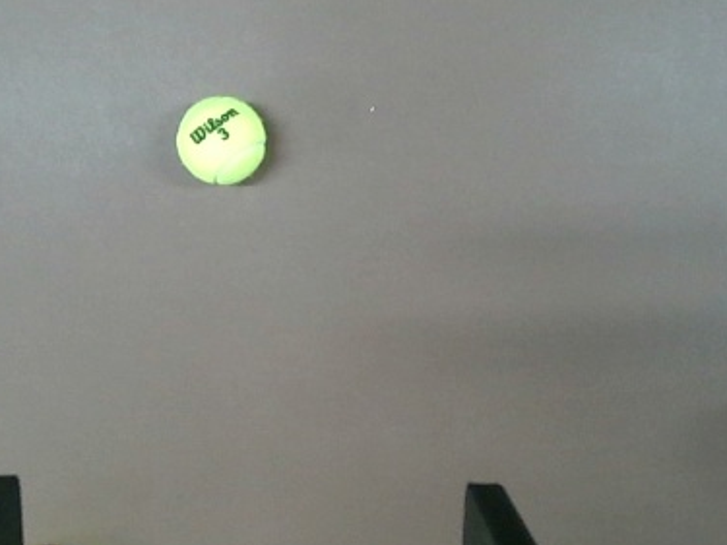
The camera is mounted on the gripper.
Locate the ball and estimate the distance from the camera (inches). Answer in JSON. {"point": [221, 140], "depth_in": 21.6}
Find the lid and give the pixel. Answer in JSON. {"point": null}
